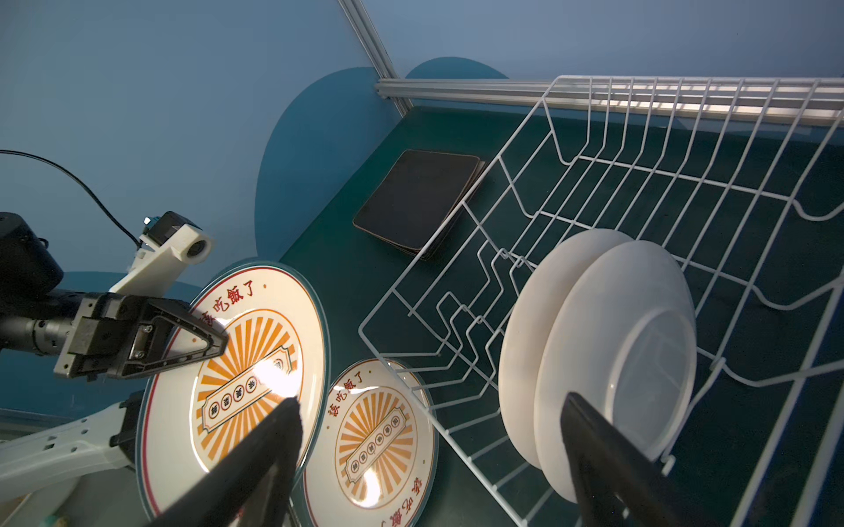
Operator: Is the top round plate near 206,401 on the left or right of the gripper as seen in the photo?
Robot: left
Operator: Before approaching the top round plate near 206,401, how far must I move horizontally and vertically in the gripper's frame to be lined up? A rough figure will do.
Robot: left 7 inches, then down 6 inches
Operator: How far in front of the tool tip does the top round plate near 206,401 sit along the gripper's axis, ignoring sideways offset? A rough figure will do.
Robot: 4 inches
